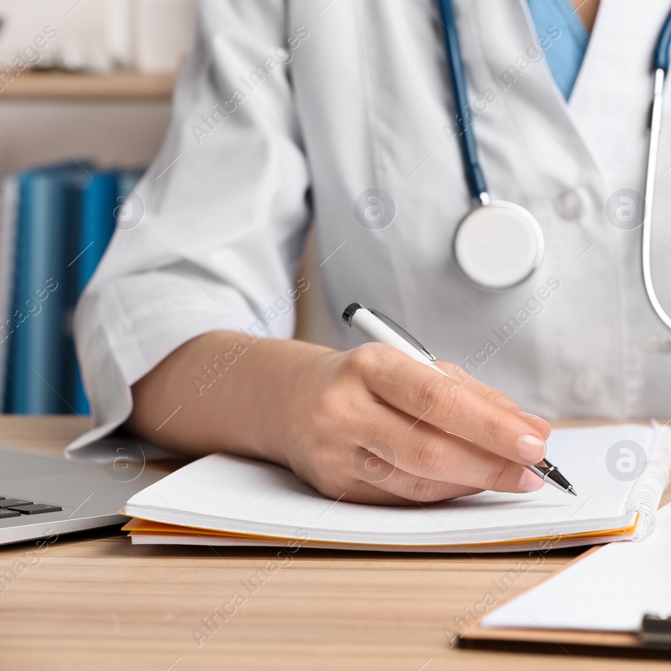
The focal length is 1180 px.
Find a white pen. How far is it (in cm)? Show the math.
Location: (419, 353)
Edges: (350, 305), (576, 494)
Size in the image = √((576 - 350)² + (494 - 305)²) = 295 px
Actual size ≈ 15.2 cm
Distance from the camera = focal length × actual size / size in the image = 1180 × 15.2 / 295 = 60.8 cm
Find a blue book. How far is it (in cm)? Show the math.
Location: (43, 293)
Edges: (36, 414), (49, 168)
Size in the image = √((49 - 36)² + (414 - 168)²) = 246 px
Actual size ≈ 26.3 cm
Distance from the camera = focal length × actual size / size in the image = 1180 × 26.3 / 246 = 126.2 cm
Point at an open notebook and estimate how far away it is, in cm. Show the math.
Location: (418, 528)
Edges: (124, 512), (663, 488)
Size in the image = √((663 - 124)² + (512 - 488)²) = 540 px
Actual size ≈ 24.4 cm
Distance from the camera = focal length × actual size / size in the image = 1180 × 24.4 / 540 = 53.3 cm
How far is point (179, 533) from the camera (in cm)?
52.4
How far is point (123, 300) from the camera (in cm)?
73.4
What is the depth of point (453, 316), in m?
0.831
